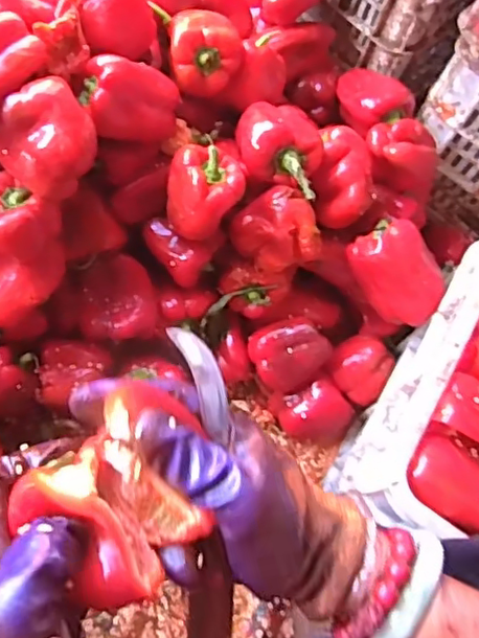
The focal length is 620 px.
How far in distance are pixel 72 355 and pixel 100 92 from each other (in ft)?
1.00

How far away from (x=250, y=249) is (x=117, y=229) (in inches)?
6.18

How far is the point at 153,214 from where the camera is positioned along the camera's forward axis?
0.72 metres

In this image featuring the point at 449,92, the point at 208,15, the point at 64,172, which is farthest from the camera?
the point at 449,92

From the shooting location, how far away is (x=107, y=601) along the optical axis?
309 millimetres

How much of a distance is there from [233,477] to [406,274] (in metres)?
0.44

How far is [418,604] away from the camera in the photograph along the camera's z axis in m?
0.33

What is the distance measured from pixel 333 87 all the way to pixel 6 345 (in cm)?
54.7

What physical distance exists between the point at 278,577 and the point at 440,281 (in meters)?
0.47

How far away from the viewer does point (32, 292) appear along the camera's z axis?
0.66m

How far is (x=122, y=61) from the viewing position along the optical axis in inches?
24.46

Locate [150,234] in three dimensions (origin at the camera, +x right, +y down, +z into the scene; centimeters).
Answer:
(-10.9, -10.4, 72.8)

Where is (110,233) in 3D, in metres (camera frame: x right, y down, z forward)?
(-0.153, -0.103, 0.711)

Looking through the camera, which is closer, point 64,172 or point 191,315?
point 64,172

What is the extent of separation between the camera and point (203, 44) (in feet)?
2.20

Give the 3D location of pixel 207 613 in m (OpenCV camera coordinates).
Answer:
(-0.020, 0.155, 0.369)

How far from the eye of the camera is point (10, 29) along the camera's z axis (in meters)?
0.55

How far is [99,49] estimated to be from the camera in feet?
2.12

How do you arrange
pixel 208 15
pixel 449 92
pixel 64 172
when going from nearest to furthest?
pixel 64 172, pixel 208 15, pixel 449 92

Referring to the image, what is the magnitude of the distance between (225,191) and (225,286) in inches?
5.64

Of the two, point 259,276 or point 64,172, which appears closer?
point 64,172

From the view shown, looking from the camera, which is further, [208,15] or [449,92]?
[449,92]

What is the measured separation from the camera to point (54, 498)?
1.015 feet
